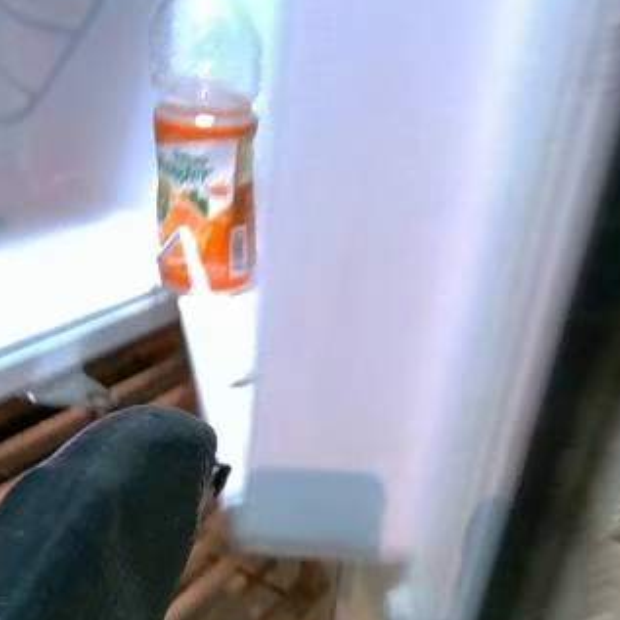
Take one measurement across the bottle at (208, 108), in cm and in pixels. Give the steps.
Real size ≈ 4.9 cm
Edges: (157, 108), (251, 108)
Size in the image = 251 - 157 = 94 px
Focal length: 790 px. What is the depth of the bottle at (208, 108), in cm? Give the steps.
Depth = focal length · real size / size in the image = 790 · 4.9 / 94 = 41.2 cm
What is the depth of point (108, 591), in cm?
7.2
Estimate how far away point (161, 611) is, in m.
0.09
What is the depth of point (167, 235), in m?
0.45
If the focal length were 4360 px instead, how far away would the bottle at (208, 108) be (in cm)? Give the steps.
Depth = focal length · real size / size in the image = 4360 · 4.9 / 94 = 227.3 cm
